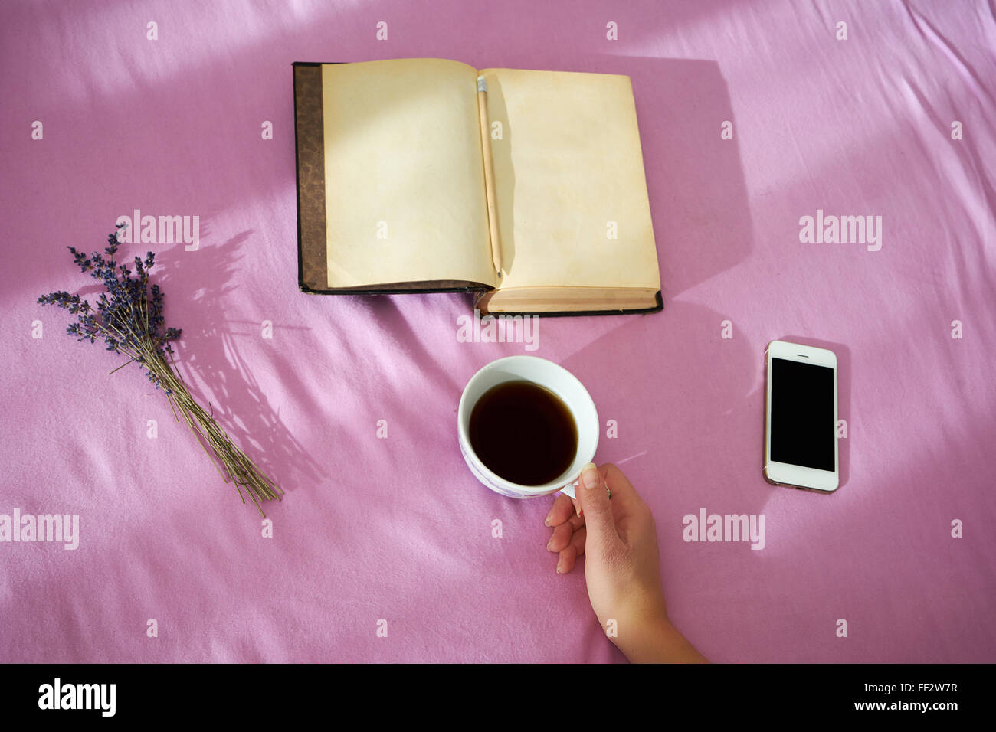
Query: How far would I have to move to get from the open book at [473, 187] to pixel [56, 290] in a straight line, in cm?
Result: 34.4 cm.
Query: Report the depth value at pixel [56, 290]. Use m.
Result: 0.567 m.
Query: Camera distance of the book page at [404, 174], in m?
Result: 0.569 m.
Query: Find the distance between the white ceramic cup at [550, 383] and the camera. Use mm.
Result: 545 mm.
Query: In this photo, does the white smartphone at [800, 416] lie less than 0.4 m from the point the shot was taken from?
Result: Nope.
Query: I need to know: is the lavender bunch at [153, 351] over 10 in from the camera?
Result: Yep.
